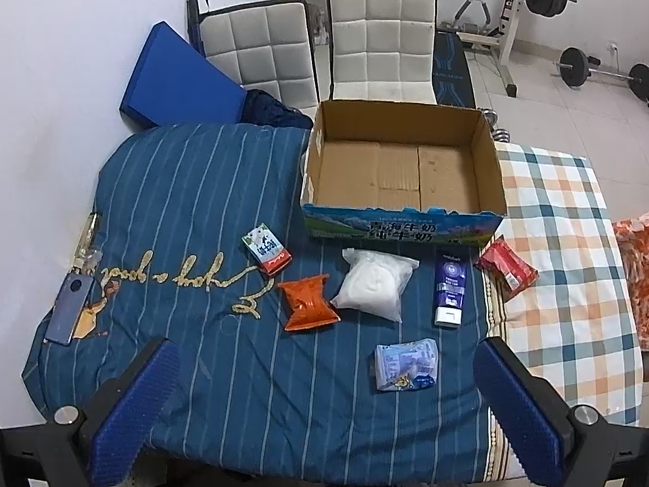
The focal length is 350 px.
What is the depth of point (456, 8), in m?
1.979
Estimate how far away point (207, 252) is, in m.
0.675
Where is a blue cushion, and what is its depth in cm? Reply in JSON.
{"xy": [177, 82], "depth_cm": 92.4}
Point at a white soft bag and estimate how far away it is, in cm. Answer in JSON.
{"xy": [372, 285], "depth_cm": 58.0}
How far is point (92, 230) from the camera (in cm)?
69.3
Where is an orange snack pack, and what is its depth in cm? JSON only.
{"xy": [307, 301], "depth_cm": 58.6}
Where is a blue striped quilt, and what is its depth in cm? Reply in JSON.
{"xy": [183, 210], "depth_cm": 71.5}
